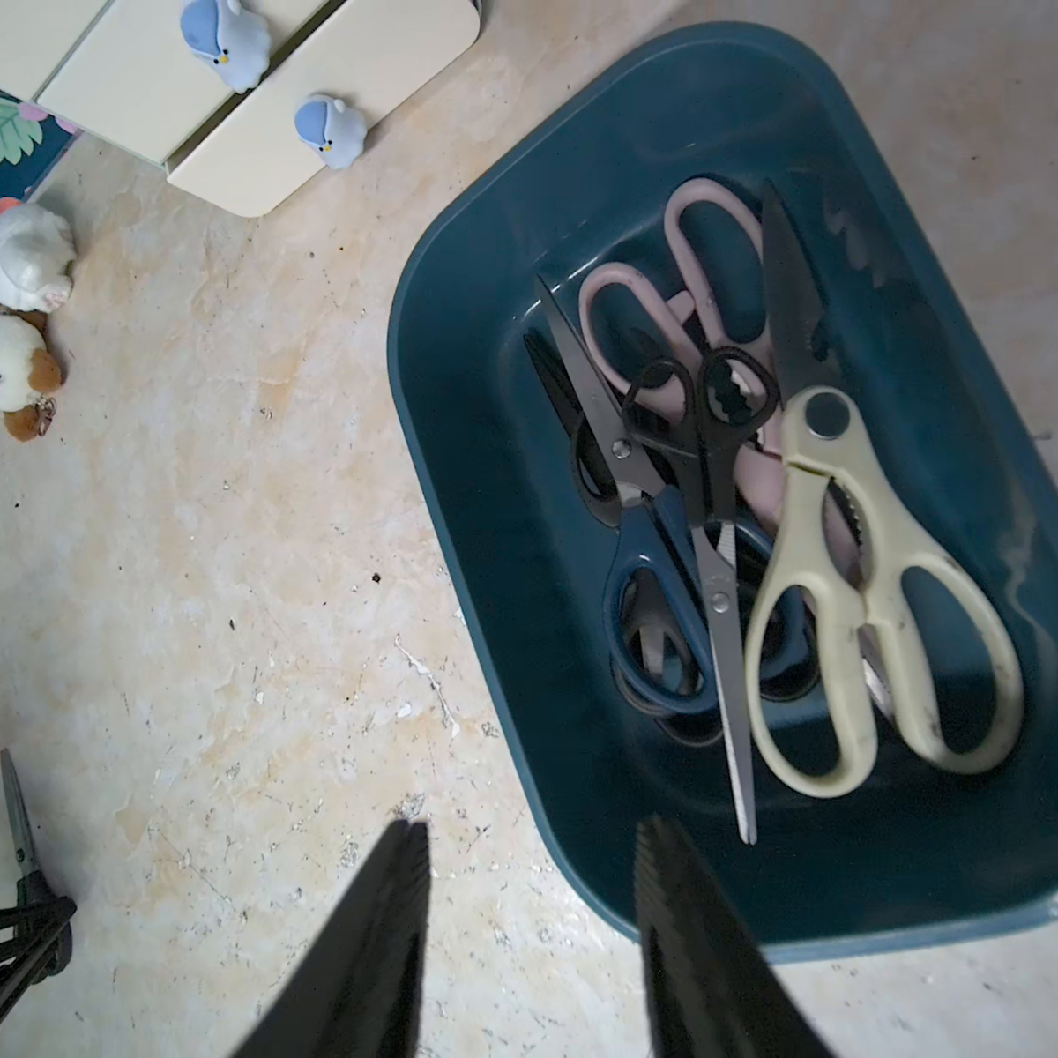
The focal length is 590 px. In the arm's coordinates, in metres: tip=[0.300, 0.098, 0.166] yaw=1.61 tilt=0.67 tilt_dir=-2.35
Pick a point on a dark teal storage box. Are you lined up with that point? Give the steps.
Dark teal storage box: at (934, 857)
Where the gripper would land if lowered vertically: (695, 677)
Error right in the picture ≈ 0.068 m
Error up in the picture ≈ -0.037 m
Picture right, in the arm's axes = (cos(yaw), sin(yaw)) = (cos(1.61), sin(1.61)) = (-0.039, 0.999)
Picture up, in the arm's axes = (-sin(yaw), cos(yaw)) = (-0.999, -0.039)
Move = error right · picture right + error up · picture up = 0.068 · (-0.039, 0.999) + (-0.037) · (-0.999, -0.039) = (0.034, 0.069) m
Goal = tip + move = (0.300, 0.098) + (0.034, 0.069) = (0.334, 0.167) m
Length of the move = √(0.034² + 0.069²) = 0.077 m
Lined up (within 0.02 m)? 0.077 ≥ 0.02, so no
